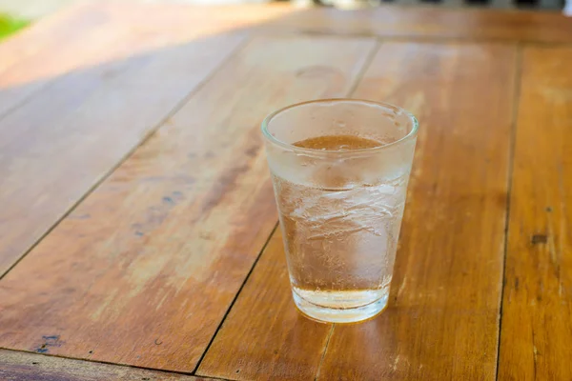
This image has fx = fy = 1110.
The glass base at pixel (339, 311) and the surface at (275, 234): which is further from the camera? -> The surface at (275, 234).
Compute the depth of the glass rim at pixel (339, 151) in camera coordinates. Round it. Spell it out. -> Fifty-five centimetres.
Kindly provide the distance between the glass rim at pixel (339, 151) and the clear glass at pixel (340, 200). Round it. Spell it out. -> Three centimetres.
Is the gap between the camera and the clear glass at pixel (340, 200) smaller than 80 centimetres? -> Yep.
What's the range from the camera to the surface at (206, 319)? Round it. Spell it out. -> Sixty centimetres.
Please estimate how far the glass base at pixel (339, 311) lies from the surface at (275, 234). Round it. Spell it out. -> Eleven centimetres.
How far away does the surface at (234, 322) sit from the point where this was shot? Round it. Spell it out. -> Sixty centimetres.
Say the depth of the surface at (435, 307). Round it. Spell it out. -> Sixty centimetres.
